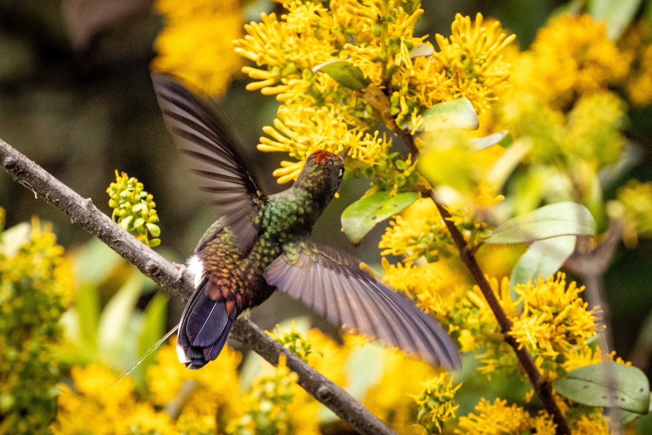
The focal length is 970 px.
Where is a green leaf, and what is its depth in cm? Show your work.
Location: (545, 225)
Edges: (484, 240), (593, 216)
Apparent size = √((593 − 484)² + (240 − 216)²) = 112 px
True size ≈ 2.6 cm
Depth = focal length × true size / apparent size = 970 × 2.6 / 112 = 22.5 cm
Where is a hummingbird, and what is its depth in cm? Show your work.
Location: (277, 248)
Edges: (152, 76), (457, 368)
Apparent size = √((457 − 152)² + (368 − 76)²) = 422 px
True size ≈ 10.1 cm
Depth = focal length × true size / apparent size = 970 × 10.1 / 422 = 23.2 cm
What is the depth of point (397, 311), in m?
0.217
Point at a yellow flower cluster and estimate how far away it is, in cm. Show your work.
Location: (570, 61)
Edges: (515, 79), (616, 46)
Apparent size = √((616 − 515)² + (79 − 46)²) = 106 px
True size ≈ 3.8 cm
Depth = focal length × true size / apparent size = 970 × 3.8 / 106 = 34.8 cm
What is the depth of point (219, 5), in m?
0.400
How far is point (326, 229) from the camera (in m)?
0.469
